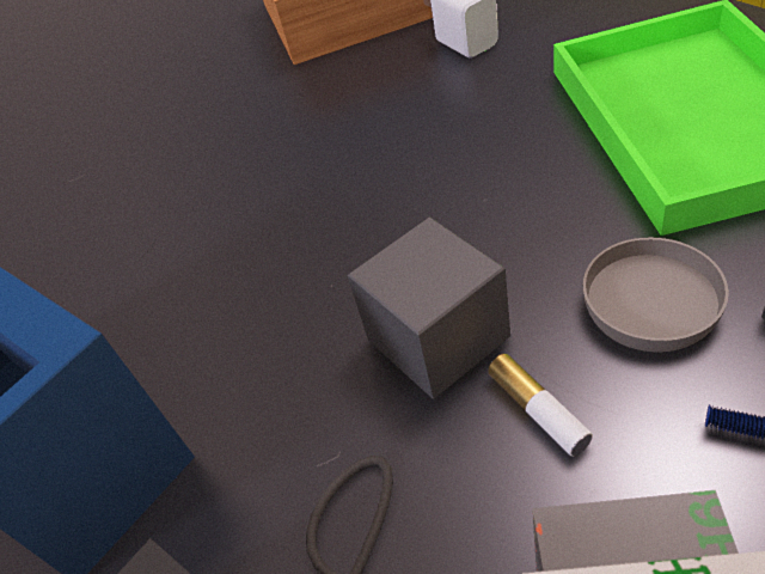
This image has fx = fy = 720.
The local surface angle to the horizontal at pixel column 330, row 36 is 90°.
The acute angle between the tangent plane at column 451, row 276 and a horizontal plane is 0°.
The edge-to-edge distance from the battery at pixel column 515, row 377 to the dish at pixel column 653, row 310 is 3.5 cm.
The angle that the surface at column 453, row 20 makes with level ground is 90°.
